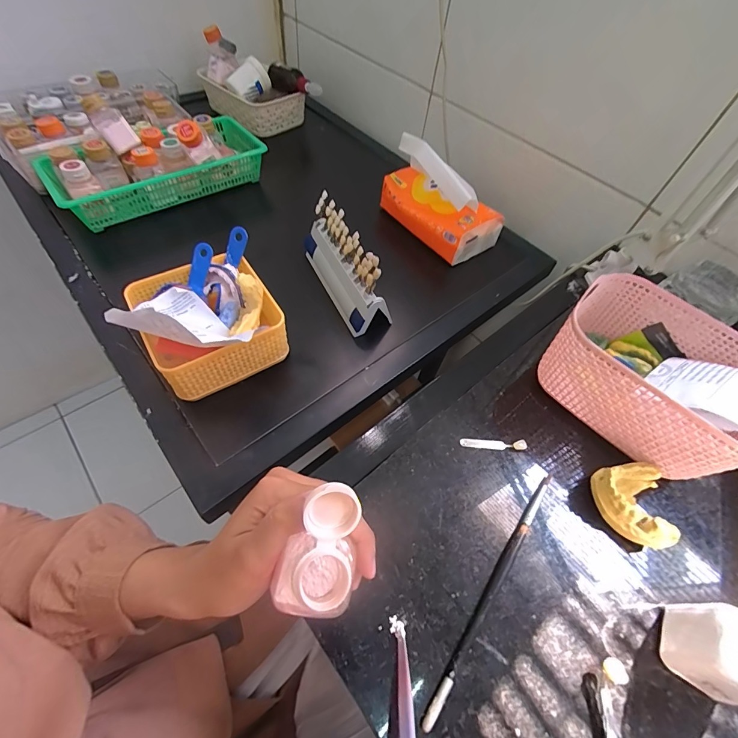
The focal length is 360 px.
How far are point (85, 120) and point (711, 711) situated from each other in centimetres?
107.5

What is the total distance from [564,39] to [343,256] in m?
0.740

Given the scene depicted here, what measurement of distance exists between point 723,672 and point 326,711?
392 mm

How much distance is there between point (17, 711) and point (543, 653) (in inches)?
11.92

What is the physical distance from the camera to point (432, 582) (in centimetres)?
25.3

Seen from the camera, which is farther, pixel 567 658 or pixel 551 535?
pixel 551 535

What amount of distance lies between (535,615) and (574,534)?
0.069 m

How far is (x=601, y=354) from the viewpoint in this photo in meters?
0.278

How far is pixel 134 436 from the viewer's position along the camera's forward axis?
1.255 metres

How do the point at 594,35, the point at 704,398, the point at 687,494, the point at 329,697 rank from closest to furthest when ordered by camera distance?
1. the point at 704,398
2. the point at 687,494
3. the point at 329,697
4. the point at 594,35

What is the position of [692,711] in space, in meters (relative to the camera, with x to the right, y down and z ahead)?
(0.205, 0.216, 0.228)

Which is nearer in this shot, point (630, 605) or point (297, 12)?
point (630, 605)

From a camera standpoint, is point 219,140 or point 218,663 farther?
point 219,140

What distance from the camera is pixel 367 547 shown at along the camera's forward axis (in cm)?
20.5

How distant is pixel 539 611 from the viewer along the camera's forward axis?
0.249 metres

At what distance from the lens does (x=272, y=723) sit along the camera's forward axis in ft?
1.296

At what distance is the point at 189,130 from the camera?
52.7 cm

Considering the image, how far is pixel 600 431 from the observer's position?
0.320 metres

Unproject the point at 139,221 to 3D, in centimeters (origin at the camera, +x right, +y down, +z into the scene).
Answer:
(-37.1, -23.9, 58.2)

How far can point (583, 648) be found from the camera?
0.786 feet

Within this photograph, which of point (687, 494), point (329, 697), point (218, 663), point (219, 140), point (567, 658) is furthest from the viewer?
point (219, 140)

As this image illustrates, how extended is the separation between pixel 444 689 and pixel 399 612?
4.6 centimetres

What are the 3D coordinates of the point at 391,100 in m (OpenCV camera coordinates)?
(0.066, -0.791, 1.058)
